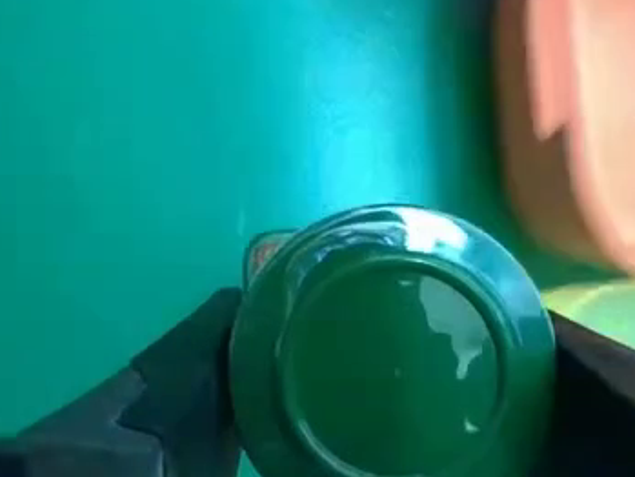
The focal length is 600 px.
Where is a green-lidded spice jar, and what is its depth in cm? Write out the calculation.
Position in the image: (393, 337)
Edge pixels: (231, 371), (552, 371)
Size in pixels = 552 − 231 = 321 px
Physical size ≈ 4.4 cm
Distance from the camera = focal length × physical size / size in pixels = 600 × 4.4 / 321 = 8.2 cm
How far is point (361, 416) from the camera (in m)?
0.078
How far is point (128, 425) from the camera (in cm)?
6.0
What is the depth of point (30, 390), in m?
0.215
